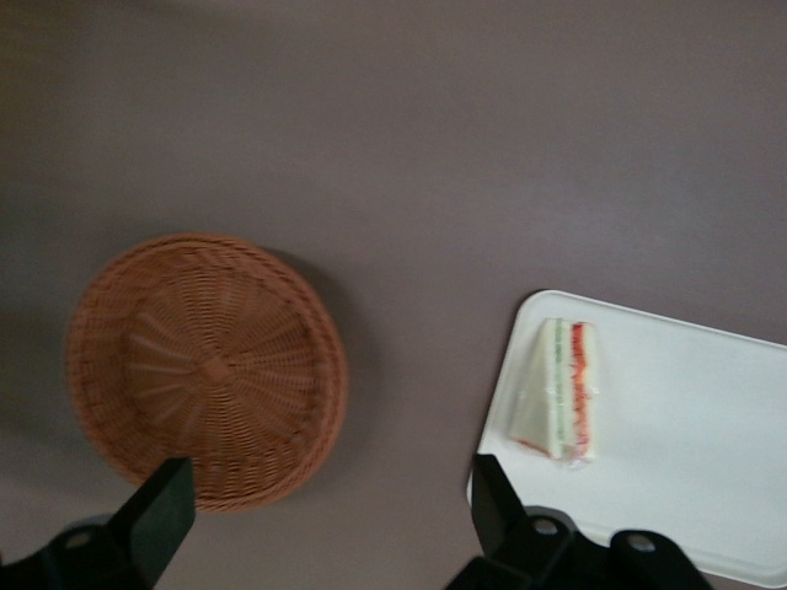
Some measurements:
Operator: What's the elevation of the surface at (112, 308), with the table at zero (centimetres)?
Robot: It's 2.8 centimetres up.
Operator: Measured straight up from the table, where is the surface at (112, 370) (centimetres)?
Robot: It's 1.9 centimetres up.
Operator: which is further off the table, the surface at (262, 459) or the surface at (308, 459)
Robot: The surface at (308, 459) is higher.
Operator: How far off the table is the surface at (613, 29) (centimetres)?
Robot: It's 0.0 centimetres up.
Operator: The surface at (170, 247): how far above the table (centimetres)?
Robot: It's 5.6 centimetres up.
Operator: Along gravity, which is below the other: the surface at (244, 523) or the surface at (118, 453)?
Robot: The surface at (244, 523) is lower.
